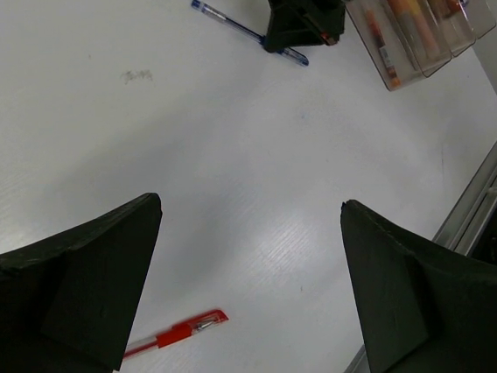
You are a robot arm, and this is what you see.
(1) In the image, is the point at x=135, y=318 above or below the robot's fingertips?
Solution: below
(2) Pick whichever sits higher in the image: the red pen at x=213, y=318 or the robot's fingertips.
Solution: the robot's fingertips
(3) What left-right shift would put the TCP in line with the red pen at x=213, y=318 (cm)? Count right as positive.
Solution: -4.0
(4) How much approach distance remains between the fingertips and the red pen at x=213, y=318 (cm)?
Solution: 1.0
